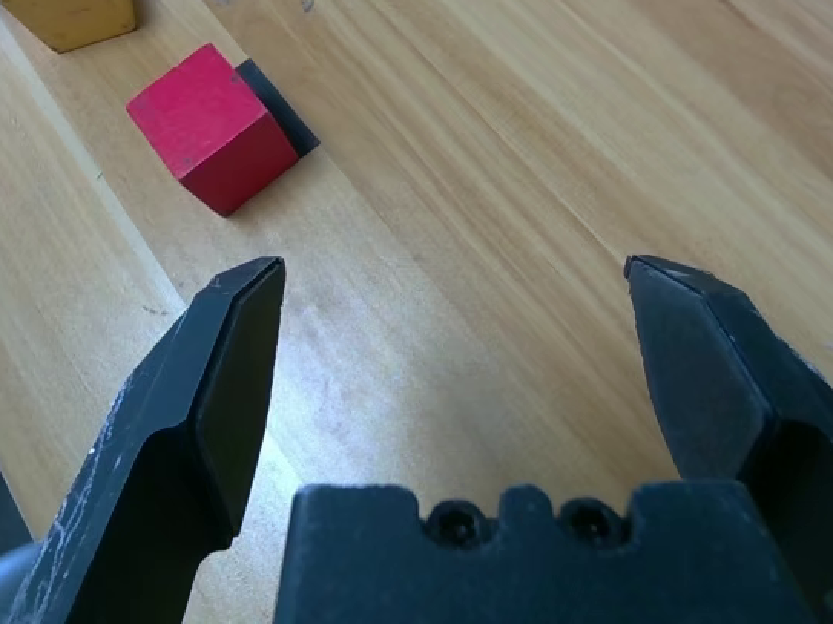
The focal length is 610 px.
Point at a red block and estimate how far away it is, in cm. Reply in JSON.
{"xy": [212, 131], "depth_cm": 21.0}
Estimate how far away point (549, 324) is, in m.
0.216
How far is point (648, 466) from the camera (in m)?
0.198
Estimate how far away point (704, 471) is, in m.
0.091
